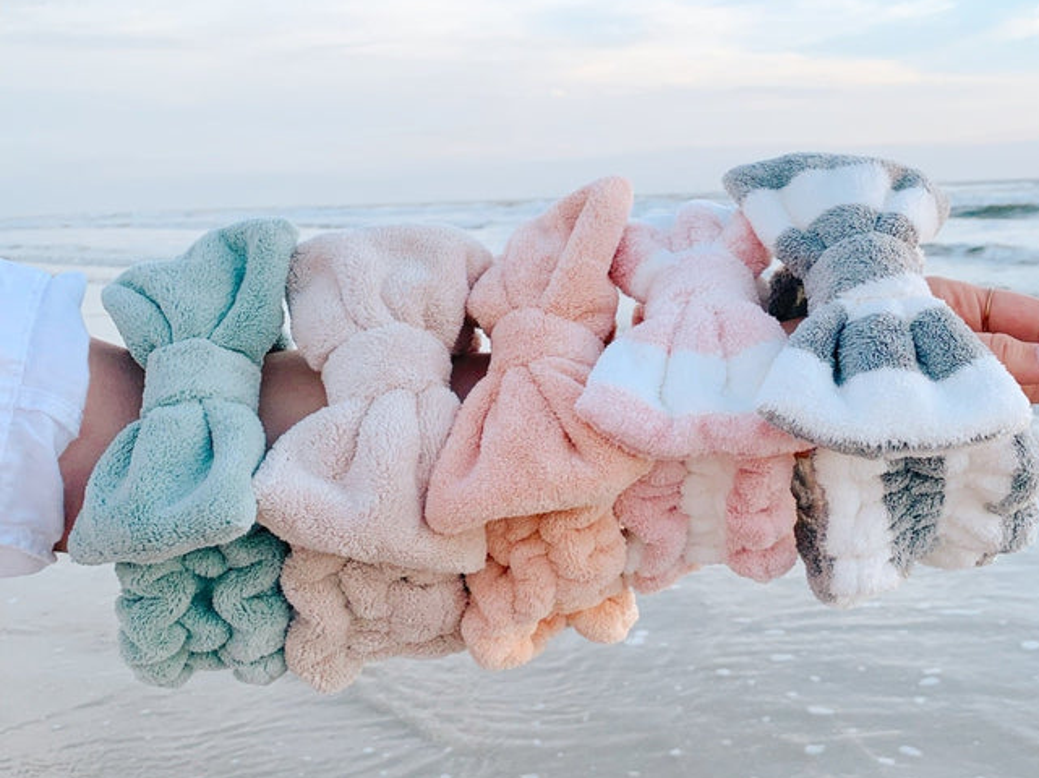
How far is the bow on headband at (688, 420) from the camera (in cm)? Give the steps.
Endpoints: (695, 202), (749, 579)
Real span ≈ 14.0 cm
Apparent span = √((749 - 695)² + (579 - 202)²) = 381 px
Focal length ≈ 1140 px
Depth = focal length · real span / apparent span = 1140 · 14.0 / 381 = 41.9 cm
